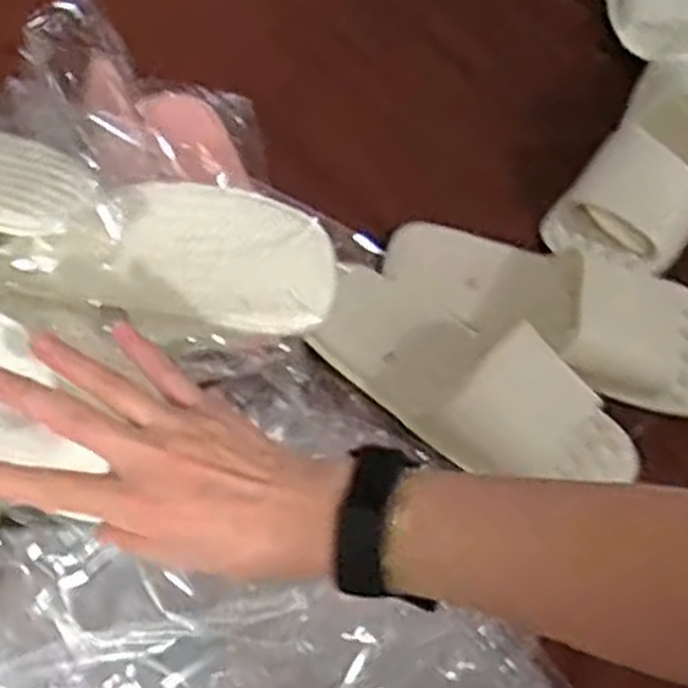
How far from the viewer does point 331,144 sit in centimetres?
80.7

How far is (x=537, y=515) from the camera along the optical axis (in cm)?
40.5

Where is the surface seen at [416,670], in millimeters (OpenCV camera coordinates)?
(39, 196, 574)

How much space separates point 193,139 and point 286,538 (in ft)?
1.348

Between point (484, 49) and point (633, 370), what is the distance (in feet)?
1.106

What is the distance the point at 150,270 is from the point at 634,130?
0.492m

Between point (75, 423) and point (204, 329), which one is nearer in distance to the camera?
point (75, 423)

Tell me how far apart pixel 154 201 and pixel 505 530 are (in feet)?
1.009

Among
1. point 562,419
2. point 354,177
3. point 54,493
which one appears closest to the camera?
point 54,493

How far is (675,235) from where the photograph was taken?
2.698ft

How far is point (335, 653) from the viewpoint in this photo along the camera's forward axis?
57.3 centimetres

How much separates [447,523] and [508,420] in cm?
29.3

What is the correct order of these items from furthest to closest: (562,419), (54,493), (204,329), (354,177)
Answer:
(354,177), (562,419), (204,329), (54,493)

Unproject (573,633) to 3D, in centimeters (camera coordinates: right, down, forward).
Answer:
(9.2, 12.0, 40.9)

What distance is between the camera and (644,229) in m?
0.810

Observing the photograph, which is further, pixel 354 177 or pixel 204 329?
pixel 354 177

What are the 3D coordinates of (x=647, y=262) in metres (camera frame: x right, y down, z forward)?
(0.242, -0.069, 0.807)

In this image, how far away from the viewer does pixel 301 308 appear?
56.2cm

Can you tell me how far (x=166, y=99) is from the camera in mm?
722

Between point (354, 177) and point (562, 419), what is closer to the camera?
point (562, 419)

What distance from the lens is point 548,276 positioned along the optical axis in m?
0.775

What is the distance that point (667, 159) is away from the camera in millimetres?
847

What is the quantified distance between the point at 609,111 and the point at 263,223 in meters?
0.436
